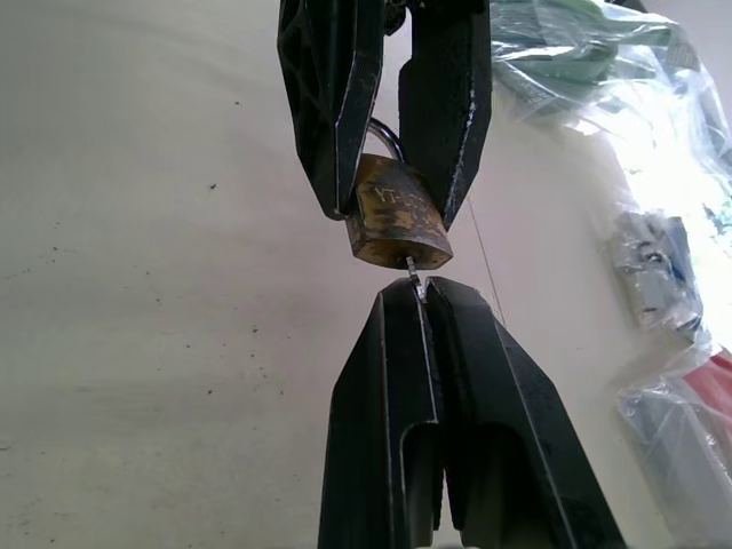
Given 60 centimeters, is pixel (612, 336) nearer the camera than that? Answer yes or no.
yes
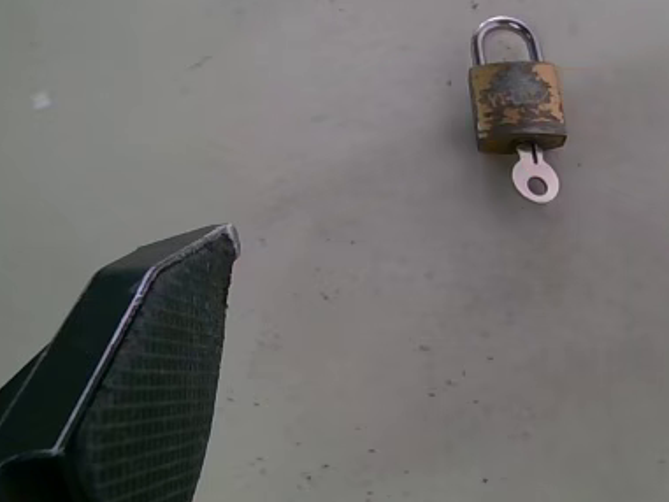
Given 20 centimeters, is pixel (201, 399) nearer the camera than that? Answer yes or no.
yes
